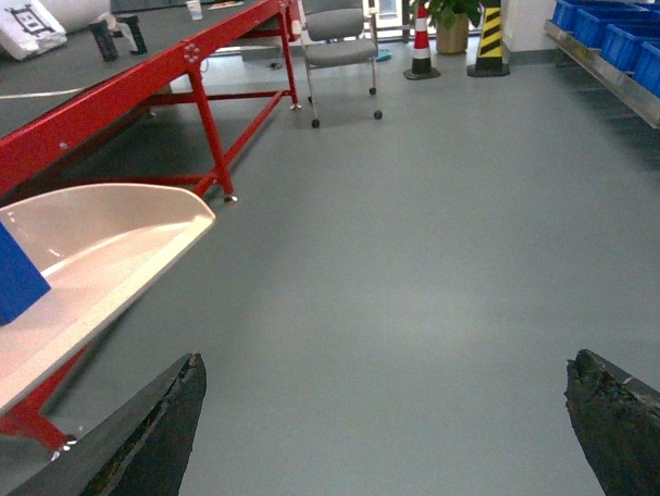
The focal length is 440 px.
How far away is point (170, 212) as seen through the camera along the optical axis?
15.00 inches

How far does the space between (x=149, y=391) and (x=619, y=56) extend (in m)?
2.88

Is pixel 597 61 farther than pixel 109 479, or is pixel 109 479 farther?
pixel 597 61

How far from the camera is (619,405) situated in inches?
3.08

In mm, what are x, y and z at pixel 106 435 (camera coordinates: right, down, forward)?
(-38, 32, 73)

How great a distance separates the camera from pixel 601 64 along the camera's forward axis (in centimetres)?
240.4

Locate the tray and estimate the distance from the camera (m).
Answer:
(106,240), 0.386 m

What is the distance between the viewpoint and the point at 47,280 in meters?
0.35

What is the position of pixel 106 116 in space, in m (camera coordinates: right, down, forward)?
(-0.688, -0.403, 1.350)

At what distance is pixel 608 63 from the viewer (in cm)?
234.3

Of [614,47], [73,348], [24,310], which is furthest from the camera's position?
[614,47]

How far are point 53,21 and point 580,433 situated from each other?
8.298 ft

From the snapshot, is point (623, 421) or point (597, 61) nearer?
point (623, 421)

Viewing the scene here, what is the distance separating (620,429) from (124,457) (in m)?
0.09

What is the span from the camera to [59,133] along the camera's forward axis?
1186mm

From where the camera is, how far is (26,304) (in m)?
0.32

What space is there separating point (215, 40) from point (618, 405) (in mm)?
2270

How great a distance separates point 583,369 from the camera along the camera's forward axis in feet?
0.29
